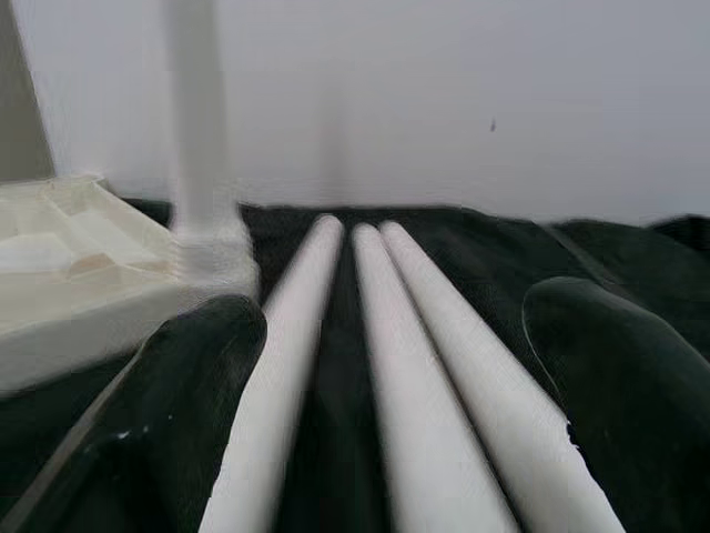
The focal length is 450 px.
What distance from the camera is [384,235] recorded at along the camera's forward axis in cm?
42.0

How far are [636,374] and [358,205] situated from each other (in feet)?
1.587

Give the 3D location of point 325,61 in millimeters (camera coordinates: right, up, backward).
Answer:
(-33, 219, -498)

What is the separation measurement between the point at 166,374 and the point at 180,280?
236 mm

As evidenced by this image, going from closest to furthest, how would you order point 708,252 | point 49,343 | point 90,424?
point 90,424, point 49,343, point 708,252

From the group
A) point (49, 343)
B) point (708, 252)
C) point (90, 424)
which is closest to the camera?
point (90, 424)

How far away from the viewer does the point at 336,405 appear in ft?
0.731

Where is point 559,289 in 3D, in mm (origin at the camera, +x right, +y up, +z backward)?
(40, -6, -88)

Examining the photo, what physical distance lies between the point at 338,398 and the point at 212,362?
167mm

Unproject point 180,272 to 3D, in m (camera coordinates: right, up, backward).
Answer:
(-0.111, -0.008, -0.284)

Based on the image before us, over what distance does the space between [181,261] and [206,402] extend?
230 mm

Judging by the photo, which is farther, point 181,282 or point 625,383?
point 181,282

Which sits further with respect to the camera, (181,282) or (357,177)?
(357,177)

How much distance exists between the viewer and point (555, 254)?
0.439 m

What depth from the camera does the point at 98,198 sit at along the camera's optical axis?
538mm

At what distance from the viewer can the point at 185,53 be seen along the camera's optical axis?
24.1 centimetres

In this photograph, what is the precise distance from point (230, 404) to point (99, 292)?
0.849ft

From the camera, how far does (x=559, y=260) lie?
0.428 metres

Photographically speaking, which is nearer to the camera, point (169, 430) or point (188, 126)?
point (169, 430)

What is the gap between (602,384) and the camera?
0.242ft

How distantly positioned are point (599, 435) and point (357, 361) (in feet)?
0.620

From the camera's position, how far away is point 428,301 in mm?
263

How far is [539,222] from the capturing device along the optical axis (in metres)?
0.520
